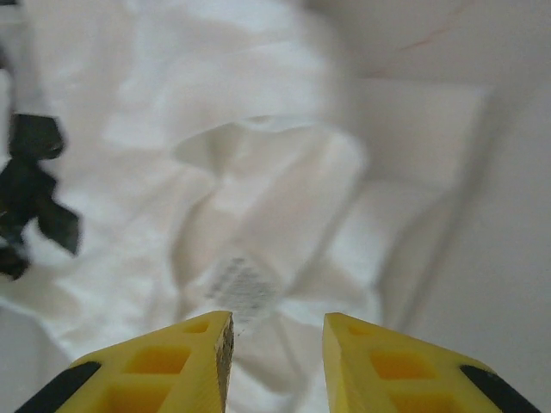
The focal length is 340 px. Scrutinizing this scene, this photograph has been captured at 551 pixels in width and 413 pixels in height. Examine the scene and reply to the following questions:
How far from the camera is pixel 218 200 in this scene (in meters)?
0.175

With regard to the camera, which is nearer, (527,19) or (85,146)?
(527,19)

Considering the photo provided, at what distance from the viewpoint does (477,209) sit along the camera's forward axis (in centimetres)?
13.2

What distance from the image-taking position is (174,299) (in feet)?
0.667

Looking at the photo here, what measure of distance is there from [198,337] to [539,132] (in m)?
0.134

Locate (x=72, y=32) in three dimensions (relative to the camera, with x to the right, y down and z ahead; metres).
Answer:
(-0.134, -0.116, 0.223)

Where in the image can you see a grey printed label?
(244, 287)

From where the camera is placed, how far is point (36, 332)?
0.906ft

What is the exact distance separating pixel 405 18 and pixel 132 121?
15.4 cm

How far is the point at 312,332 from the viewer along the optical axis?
16.7cm

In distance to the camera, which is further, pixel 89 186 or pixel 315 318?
pixel 89 186

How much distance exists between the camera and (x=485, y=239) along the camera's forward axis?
0.132 meters

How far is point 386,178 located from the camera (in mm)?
145

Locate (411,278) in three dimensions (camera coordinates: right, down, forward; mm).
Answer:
(59, 31, 145)

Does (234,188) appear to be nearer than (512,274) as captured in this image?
No

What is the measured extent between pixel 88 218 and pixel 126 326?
0.247ft

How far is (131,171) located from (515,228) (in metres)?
0.193

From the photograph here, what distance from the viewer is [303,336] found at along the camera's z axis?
0.556ft
